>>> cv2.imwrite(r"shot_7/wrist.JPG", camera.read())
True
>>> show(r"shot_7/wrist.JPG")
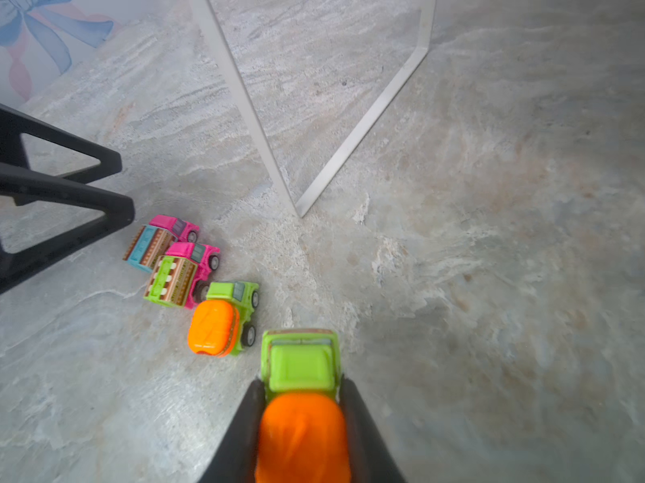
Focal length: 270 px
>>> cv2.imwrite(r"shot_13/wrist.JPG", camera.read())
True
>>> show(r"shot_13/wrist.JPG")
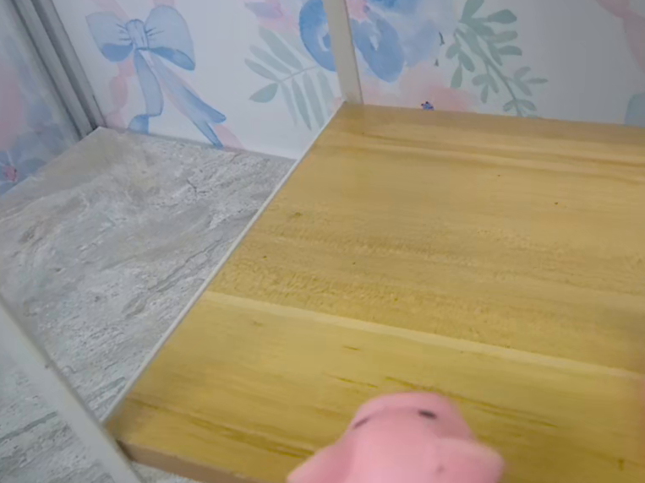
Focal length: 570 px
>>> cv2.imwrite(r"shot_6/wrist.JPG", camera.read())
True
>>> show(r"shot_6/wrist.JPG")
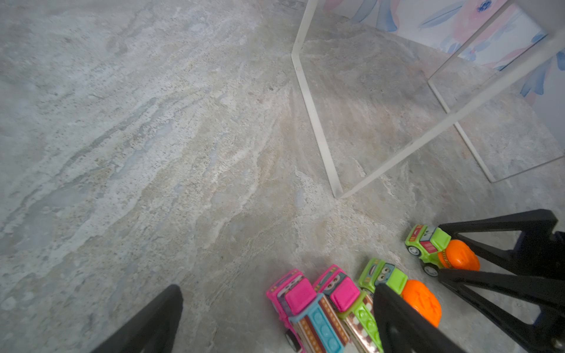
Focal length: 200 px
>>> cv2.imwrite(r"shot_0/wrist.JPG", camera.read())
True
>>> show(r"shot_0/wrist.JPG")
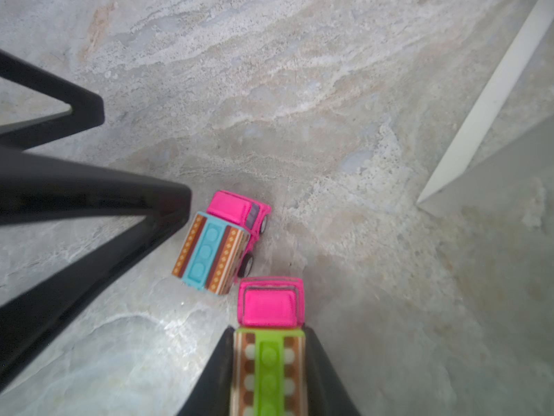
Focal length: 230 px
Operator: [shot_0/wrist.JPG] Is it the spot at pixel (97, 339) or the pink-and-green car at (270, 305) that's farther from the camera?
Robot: The spot at pixel (97, 339).
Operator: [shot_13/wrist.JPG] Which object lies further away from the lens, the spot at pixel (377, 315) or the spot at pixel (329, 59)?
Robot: The spot at pixel (329, 59).
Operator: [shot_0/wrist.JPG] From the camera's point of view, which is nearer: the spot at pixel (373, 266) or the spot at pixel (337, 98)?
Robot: The spot at pixel (373, 266).
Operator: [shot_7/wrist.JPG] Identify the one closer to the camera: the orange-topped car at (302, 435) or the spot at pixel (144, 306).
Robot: The orange-topped car at (302, 435).
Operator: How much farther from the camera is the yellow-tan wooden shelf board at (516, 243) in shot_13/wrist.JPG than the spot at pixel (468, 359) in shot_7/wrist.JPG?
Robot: 0.046 m.
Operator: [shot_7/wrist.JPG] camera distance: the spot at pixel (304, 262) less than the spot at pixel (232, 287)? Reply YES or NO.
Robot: NO.
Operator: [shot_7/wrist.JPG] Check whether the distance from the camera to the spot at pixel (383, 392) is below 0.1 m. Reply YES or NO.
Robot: NO.
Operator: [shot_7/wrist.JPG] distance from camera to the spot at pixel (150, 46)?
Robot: 0.372 m.
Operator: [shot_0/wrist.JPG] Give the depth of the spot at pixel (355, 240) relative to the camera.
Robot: 0.127 m.
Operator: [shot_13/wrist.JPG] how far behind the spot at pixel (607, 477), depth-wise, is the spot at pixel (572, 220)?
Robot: 0.074 m.
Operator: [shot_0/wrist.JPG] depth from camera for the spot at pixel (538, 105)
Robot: 0.133 m.
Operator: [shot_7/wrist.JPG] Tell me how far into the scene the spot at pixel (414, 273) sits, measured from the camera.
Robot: 0.184 m.
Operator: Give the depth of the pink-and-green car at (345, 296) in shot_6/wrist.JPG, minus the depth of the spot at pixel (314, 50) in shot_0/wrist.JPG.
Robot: -0.023 m.
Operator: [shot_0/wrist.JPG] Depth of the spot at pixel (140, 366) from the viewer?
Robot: 0.124 m.
